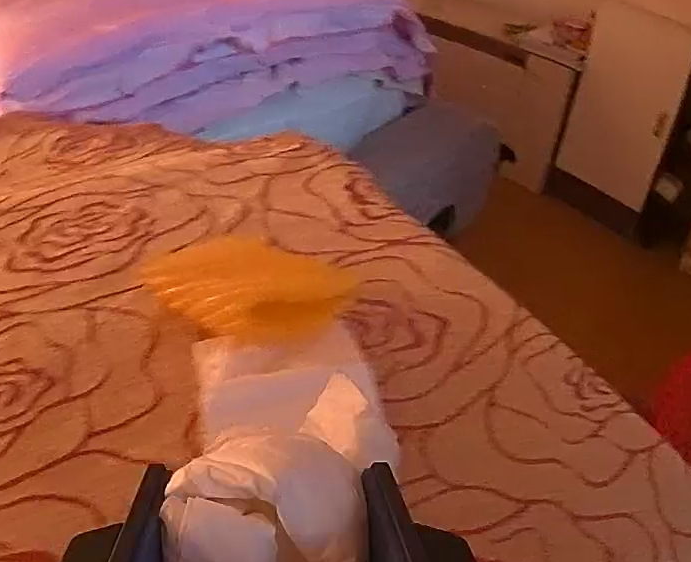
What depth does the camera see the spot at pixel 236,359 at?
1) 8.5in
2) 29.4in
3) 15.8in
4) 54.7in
1
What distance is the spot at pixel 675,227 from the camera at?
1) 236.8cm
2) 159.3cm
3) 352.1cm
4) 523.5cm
2
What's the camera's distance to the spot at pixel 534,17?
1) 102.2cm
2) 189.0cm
2
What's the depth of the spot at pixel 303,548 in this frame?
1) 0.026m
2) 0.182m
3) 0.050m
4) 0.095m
4
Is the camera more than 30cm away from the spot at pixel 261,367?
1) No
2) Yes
1
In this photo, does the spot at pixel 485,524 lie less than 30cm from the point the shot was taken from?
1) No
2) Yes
2
